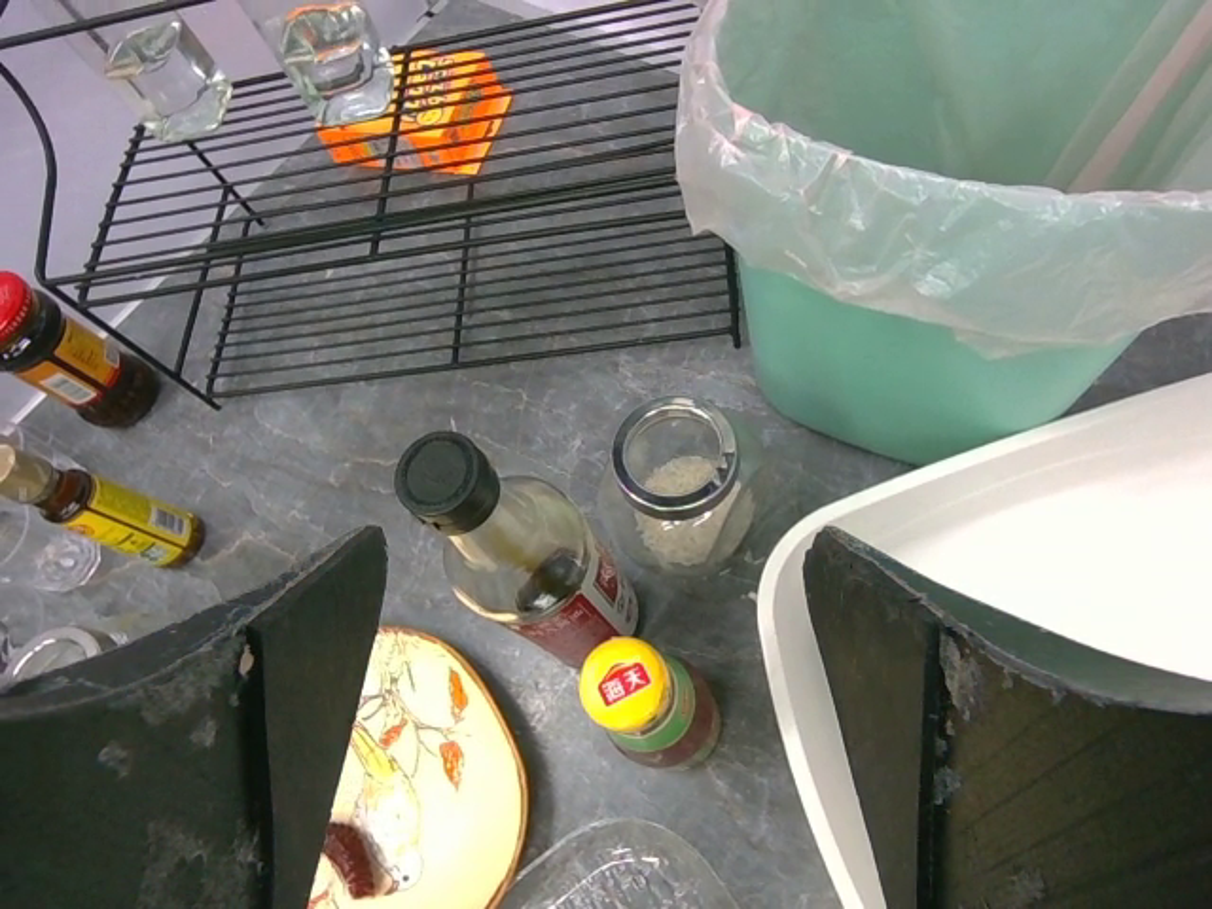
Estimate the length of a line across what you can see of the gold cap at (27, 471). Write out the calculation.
True size ≈ 3.0 cm
Endpoints: (27, 453), (27, 502)
Size in pixels = 502 − 453 = 49 px
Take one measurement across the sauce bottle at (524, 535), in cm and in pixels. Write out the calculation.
True size ≈ 5.9 cm
Endpoints: (455, 586), (570, 503)
Size in pixels = √((570 − 455)² + (586 − 503)²) = 142 px
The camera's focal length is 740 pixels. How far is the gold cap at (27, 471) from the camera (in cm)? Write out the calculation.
Depth = focal length × true size / size in pixels = 740 × 3.0 / 49 = 45.3 cm
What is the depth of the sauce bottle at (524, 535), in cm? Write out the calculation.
Depth = focal length × true size / size in pixels = 740 × 5.9 / 142 = 30.7 cm
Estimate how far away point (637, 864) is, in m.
0.410
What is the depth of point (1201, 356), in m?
0.459
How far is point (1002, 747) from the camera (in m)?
0.078
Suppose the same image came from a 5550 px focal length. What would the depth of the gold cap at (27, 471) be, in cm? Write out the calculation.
Depth = focal length × true size / size in pixels = 5550 × 3.0 / 49 = 339.8 cm
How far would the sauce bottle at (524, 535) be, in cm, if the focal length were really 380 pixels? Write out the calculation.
Depth = focal length × true size / size in pixels = 380 × 5.9 / 142 = 15.8 cm
